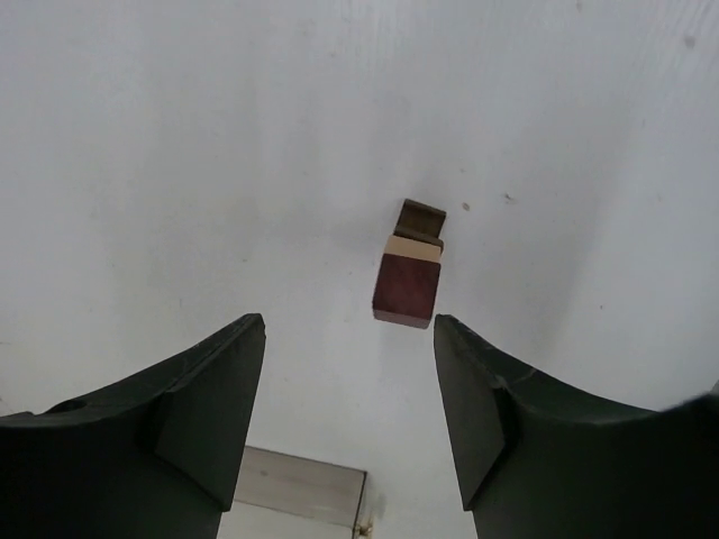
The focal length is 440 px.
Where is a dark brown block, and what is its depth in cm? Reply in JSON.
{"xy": [406, 291], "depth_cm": 21.9}
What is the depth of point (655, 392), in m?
0.331
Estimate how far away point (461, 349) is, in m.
0.107
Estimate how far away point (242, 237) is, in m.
0.336
